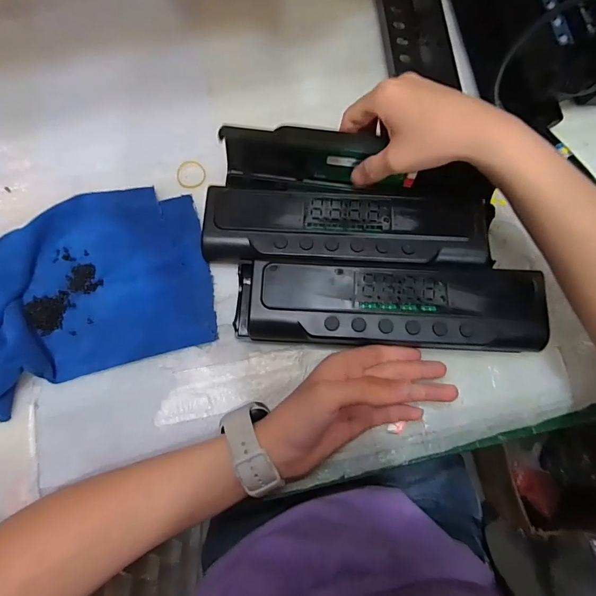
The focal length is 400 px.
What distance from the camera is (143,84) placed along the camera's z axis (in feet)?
1.365

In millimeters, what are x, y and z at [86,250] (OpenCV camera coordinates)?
(-193, -44, 369)

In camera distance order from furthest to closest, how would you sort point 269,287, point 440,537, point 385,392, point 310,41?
point 310,41
point 440,537
point 269,287
point 385,392

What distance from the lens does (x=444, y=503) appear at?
46.6 centimetres

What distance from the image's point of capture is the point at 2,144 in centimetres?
40.3

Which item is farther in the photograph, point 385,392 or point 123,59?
point 123,59

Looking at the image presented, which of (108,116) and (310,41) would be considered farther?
(310,41)

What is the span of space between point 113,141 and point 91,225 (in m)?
0.094

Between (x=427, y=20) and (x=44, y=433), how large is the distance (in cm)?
54.2

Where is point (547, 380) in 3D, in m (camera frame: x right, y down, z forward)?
(0.216, 0.072, 0.348)

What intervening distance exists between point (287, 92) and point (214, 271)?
0.711 feet

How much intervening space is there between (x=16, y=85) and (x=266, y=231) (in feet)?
1.034

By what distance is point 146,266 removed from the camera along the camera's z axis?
369mm

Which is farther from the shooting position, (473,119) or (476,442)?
(476,442)

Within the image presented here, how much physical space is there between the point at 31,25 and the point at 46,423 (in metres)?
0.415

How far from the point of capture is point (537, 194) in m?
0.265

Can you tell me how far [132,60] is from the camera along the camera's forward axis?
16.68 inches

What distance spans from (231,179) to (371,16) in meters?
0.258

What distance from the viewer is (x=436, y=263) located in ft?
1.129

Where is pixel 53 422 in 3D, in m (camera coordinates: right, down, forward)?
(-0.202, 0.103, 0.334)

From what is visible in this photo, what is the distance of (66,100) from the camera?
411 millimetres

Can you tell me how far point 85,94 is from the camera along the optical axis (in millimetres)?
411

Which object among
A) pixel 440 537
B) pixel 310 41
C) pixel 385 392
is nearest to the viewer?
pixel 385 392
